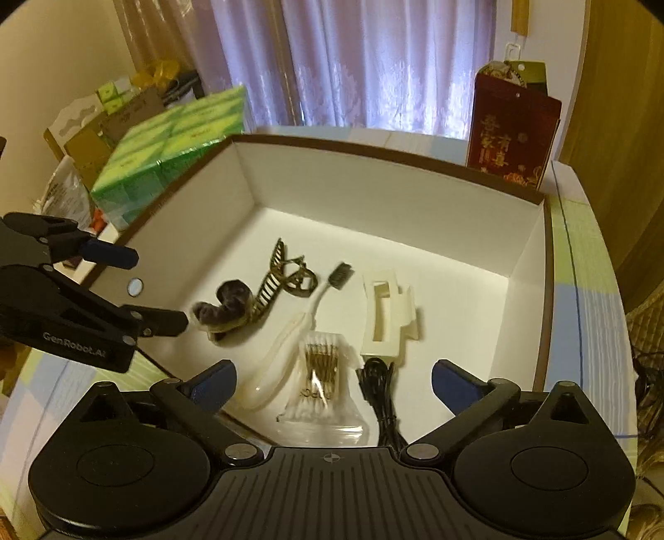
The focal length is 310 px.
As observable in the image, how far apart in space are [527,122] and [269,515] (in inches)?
14.91

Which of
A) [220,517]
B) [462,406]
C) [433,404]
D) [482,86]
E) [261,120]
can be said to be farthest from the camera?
[261,120]

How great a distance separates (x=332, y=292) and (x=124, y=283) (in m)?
0.205

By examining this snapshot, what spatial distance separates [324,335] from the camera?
255mm

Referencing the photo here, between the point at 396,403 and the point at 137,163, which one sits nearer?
the point at 396,403

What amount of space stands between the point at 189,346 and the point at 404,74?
1.227 metres

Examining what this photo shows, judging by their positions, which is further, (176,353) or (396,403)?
(176,353)

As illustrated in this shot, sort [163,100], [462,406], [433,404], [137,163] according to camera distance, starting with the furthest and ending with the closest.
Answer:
[163,100]
[137,163]
[433,404]
[462,406]

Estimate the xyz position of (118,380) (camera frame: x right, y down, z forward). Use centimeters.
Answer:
(-23.5, 10.2, 27.4)

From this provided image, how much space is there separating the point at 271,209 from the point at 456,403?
0.342 m

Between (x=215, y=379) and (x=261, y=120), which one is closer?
(x=215, y=379)

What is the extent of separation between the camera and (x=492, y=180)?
22.0 centimetres

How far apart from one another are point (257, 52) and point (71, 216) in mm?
977

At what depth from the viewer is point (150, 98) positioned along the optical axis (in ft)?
2.977

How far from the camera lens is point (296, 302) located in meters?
0.305

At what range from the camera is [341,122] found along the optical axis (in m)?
1.235

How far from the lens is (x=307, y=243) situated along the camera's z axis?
0.346 metres

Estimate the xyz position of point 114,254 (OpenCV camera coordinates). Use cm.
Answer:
(-17.5, -2.7, 20.6)

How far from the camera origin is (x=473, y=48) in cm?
80.7

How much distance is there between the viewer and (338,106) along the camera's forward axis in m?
1.179

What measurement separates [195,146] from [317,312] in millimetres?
270

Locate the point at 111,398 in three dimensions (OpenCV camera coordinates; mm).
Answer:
(-63, 31, 68)

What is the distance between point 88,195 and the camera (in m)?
0.842
